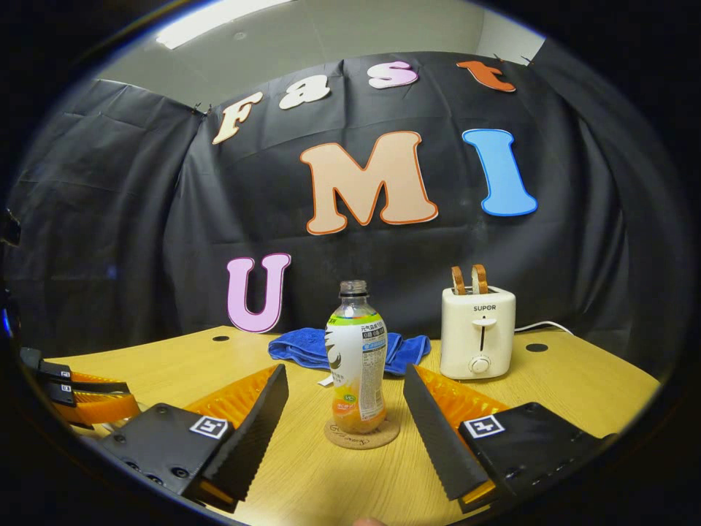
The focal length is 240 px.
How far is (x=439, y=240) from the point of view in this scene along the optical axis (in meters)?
0.542

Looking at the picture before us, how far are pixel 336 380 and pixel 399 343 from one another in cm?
33.5

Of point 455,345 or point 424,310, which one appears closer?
point 455,345

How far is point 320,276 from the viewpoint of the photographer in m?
0.668

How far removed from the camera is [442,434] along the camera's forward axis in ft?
0.212

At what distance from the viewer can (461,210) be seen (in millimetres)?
518

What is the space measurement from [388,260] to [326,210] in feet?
0.786

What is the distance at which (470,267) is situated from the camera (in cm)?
51.6

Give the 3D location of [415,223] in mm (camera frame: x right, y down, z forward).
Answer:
(163, -111, 561)

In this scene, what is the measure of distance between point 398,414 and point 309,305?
0.488 m

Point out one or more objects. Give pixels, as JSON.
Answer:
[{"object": "wooden table", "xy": [561, 379]}, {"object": "ceiling light", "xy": [225, 12]}]

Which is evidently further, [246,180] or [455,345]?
[246,180]

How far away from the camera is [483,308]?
0.288 metres

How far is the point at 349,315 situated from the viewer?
0.197 metres

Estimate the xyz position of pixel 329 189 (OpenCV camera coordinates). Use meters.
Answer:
(-0.060, -0.240, 0.640)

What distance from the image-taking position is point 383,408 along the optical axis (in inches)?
8.08

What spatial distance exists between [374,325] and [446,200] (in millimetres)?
466

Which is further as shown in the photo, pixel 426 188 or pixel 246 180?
pixel 246 180
